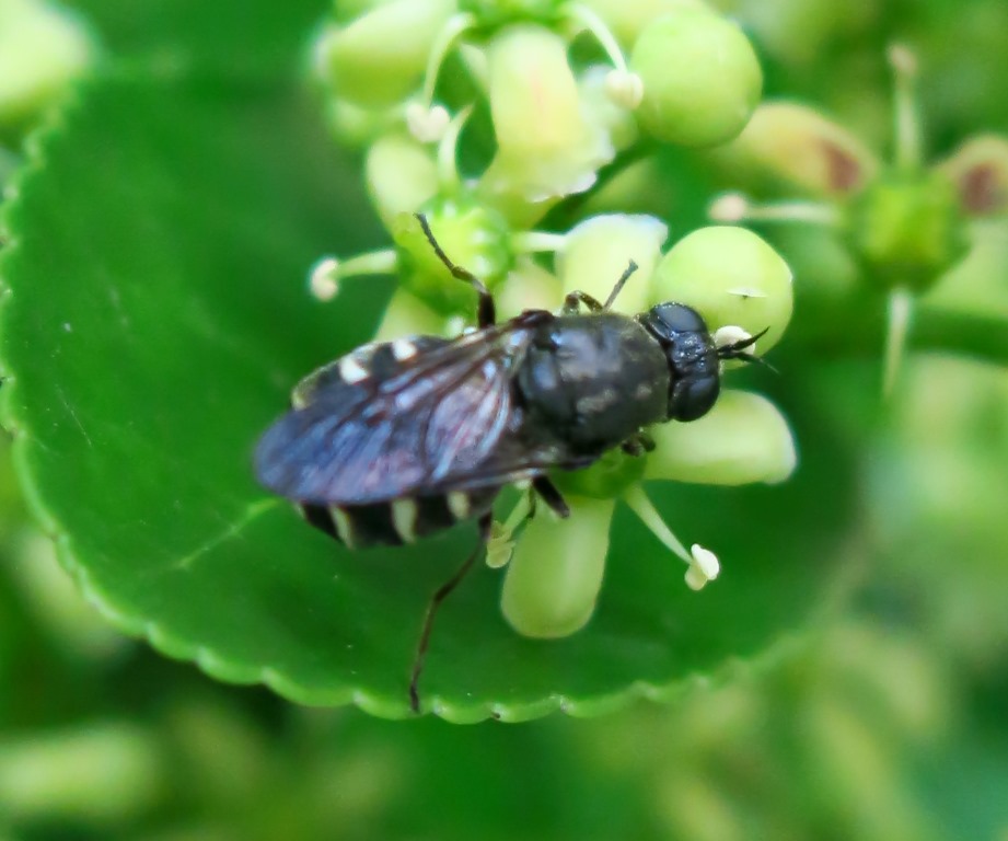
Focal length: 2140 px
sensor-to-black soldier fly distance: 4.9 cm
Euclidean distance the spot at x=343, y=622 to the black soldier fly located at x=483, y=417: 0.6 cm
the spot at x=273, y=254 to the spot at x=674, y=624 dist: 1.5 cm
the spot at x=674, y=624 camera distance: 5.3 cm
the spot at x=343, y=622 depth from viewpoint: 4.9 cm
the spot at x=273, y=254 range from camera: 5.9 cm
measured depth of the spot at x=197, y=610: 4.7 cm
